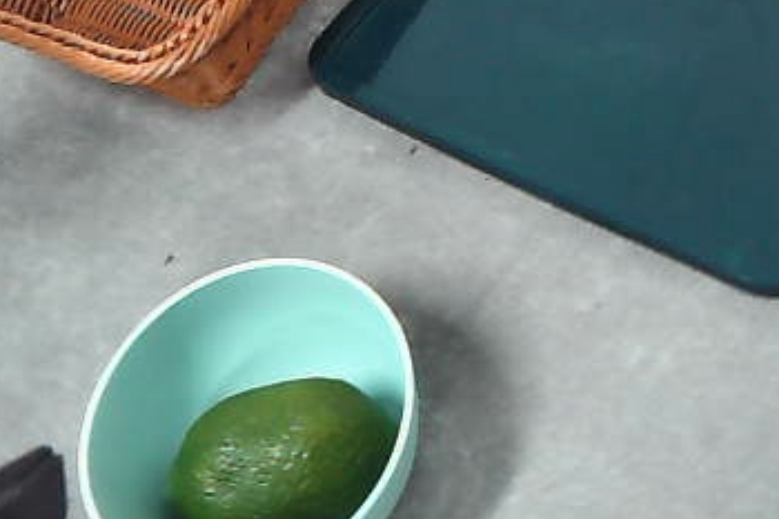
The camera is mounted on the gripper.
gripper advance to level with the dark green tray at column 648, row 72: 33 cm.
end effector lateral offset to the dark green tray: 9 cm to the right.
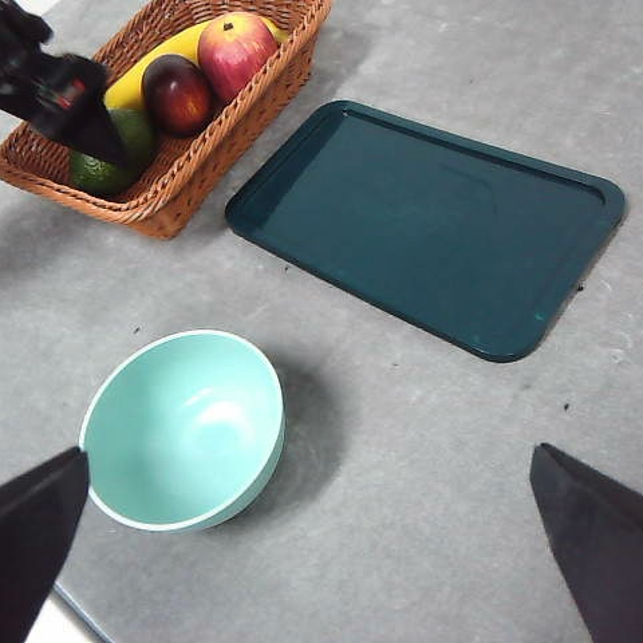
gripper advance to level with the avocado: 40 cm.
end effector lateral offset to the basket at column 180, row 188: 10 cm to the left.
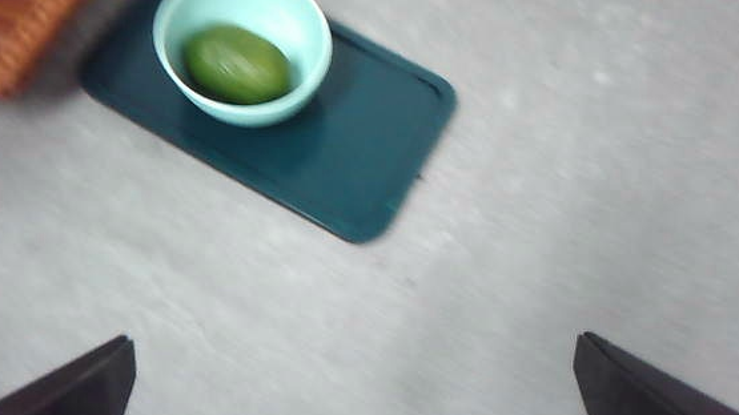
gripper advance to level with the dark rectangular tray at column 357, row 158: 35 cm.
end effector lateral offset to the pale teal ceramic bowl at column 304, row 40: 4 cm to the left.
